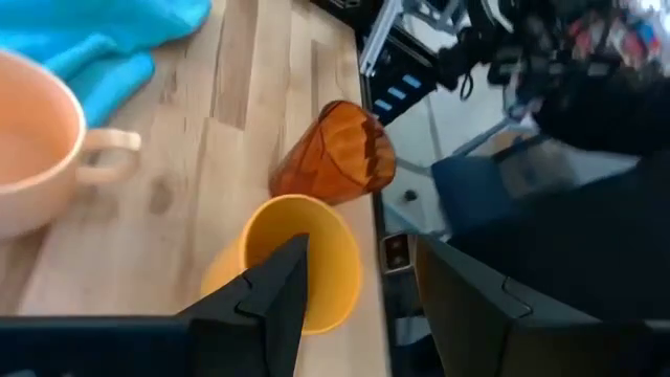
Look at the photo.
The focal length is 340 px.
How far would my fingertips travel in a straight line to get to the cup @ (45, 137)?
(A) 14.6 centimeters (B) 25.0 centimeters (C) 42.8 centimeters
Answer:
(B) 25.0 centimeters
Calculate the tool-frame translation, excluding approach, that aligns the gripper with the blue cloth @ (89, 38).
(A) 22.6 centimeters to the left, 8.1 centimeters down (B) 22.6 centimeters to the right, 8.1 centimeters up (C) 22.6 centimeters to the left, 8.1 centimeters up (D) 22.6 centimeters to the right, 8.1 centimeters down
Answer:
(C) 22.6 centimeters to the left, 8.1 centimeters up
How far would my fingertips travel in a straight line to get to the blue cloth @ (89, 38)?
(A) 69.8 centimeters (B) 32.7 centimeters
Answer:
(B) 32.7 centimeters
